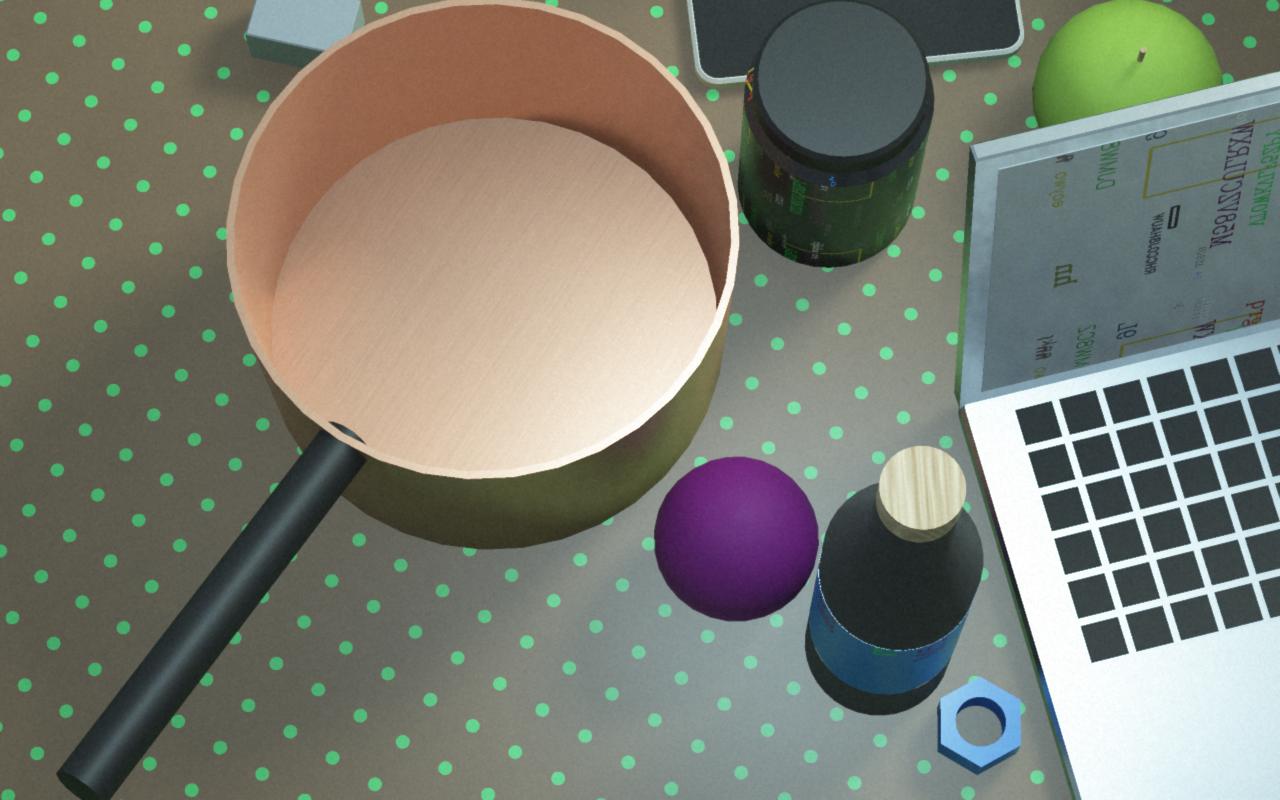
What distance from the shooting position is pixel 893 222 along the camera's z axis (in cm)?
140.3

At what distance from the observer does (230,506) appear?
55.12 inches

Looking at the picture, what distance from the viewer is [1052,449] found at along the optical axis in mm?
1394

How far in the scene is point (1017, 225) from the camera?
1.28 m

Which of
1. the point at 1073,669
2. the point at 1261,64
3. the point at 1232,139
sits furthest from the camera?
the point at 1261,64

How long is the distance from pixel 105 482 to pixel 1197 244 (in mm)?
458

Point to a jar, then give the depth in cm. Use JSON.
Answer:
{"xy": [834, 133], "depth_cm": 132.1}

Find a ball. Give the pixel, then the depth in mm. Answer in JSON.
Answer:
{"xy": [736, 539], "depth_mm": 1328}

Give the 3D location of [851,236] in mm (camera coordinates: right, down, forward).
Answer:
(87, -67, 1391)

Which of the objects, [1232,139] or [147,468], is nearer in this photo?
[1232,139]

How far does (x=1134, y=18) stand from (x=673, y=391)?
0.26 meters

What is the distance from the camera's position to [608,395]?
4.627 ft

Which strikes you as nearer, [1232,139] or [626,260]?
[1232,139]

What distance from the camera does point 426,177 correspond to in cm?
144.0

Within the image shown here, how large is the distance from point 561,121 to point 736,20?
0.09 metres

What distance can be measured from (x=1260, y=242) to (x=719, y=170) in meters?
0.22

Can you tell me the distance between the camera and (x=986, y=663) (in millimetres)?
1380

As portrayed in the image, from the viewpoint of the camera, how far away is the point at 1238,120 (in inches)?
49.52

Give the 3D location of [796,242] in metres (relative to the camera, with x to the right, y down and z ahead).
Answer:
(0.065, -0.066, 1.404)
